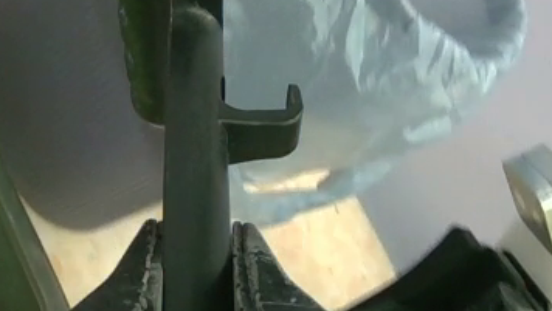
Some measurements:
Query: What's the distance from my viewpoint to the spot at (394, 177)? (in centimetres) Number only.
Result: 85.8
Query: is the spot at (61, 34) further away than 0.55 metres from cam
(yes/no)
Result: no
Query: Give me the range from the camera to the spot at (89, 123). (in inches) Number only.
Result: 15.3
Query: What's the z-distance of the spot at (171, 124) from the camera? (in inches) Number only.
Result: 5.2
